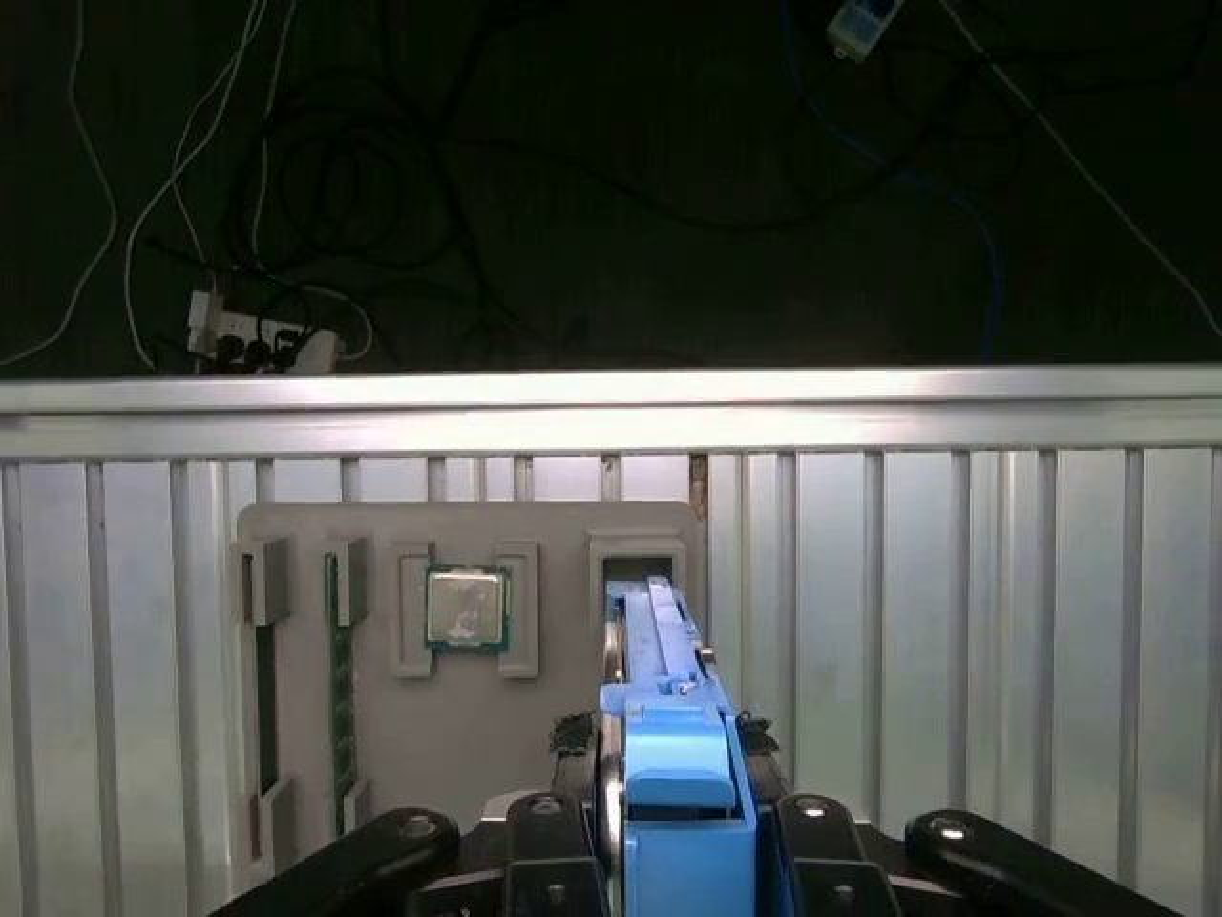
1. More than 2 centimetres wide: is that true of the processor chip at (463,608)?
yes
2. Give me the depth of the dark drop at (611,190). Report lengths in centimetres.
113.3
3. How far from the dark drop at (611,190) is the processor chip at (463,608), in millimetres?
942
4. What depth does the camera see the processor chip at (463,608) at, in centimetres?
32.4
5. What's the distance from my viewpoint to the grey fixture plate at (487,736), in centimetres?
33.8
